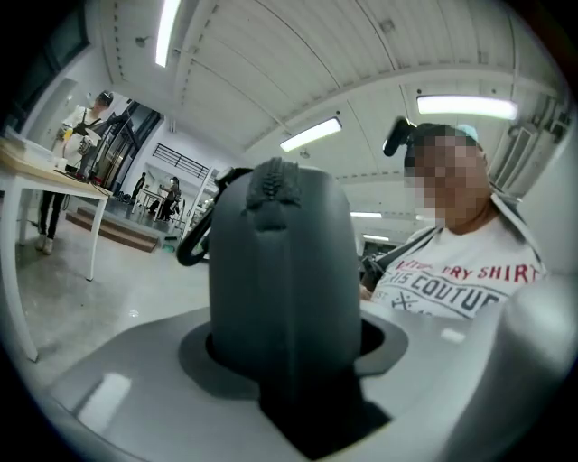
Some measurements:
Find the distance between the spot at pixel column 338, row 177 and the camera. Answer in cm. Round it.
296cm
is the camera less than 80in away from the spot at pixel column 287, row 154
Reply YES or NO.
NO
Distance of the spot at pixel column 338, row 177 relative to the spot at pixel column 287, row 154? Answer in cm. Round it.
126cm
